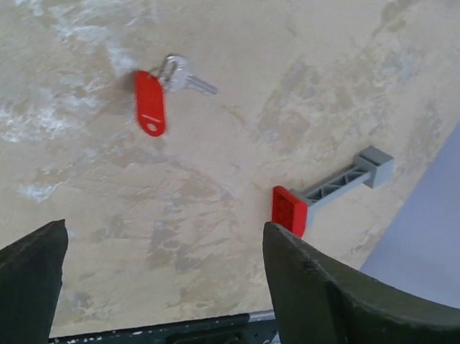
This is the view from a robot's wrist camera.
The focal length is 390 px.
Prompt: Compute the lateral displacement of the red key tag from the center of the fingertips.
Response: Roughly 1.3 centimeters to the left.

Prompt: Which direction and how far sideways to align the fingertips with the thin silver key at (177, 79)?
Response: My estimate is 0.3 centimeters to the right.

Prompt: would 8 centimeters of forward travel leave the gripper short of the thin silver key at (177, 79)
Response: yes

